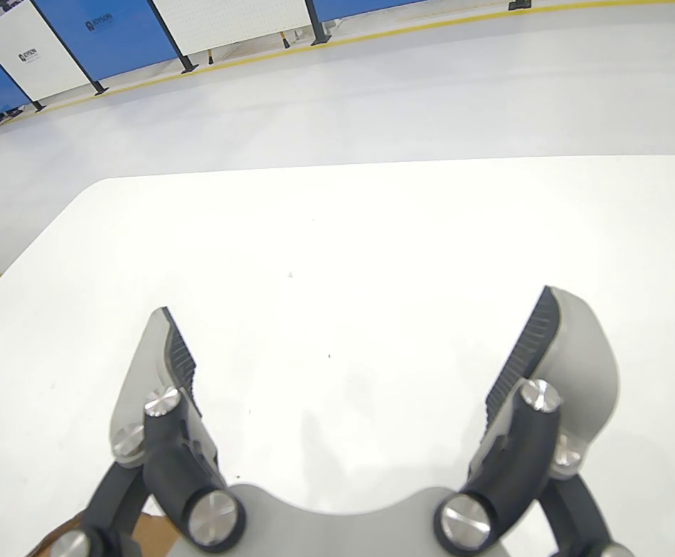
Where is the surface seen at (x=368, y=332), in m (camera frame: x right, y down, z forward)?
(0.031, 0.045, 0.292)

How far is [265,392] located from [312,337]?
0.06 meters

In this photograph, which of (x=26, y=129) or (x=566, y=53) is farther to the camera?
(x=26, y=129)

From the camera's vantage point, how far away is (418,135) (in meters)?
1.68

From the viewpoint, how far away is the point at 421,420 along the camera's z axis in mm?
237

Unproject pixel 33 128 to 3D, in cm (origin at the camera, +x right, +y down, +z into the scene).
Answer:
(-368.2, -184.2, 394.5)

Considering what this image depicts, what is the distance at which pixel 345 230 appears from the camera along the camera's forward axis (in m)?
0.38

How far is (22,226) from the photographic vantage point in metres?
2.26

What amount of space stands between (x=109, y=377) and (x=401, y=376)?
0.958 ft

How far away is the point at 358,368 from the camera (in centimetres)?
27.4

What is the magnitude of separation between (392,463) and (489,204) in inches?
10.32

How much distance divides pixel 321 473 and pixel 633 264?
290 millimetres

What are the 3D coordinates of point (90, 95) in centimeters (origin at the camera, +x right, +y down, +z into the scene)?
(-297.7, -223.8, 402.5)

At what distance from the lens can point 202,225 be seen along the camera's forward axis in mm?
457

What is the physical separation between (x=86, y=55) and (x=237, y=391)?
4.99 metres

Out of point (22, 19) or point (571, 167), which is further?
point (22, 19)

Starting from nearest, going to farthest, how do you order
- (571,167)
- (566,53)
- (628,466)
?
(628,466), (571,167), (566,53)

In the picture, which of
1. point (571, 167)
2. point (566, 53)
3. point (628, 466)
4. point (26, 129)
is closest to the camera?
point (628, 466)

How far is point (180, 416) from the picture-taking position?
78mm

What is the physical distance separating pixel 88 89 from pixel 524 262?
5476mm

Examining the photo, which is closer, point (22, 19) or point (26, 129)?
point (22, 19)

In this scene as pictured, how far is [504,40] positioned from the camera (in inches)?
79.85

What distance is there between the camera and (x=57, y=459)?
0.29m
